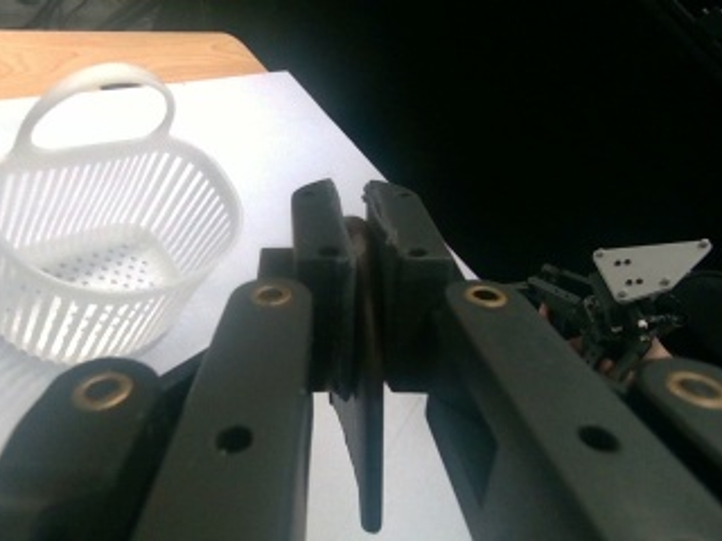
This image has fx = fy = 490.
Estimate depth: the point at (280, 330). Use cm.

7.3cm

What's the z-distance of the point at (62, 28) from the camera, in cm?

137.0cm

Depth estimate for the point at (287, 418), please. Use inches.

2.2in

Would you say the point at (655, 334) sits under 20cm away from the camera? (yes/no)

no

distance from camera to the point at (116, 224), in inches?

12.9in

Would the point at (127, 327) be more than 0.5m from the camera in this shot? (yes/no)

no

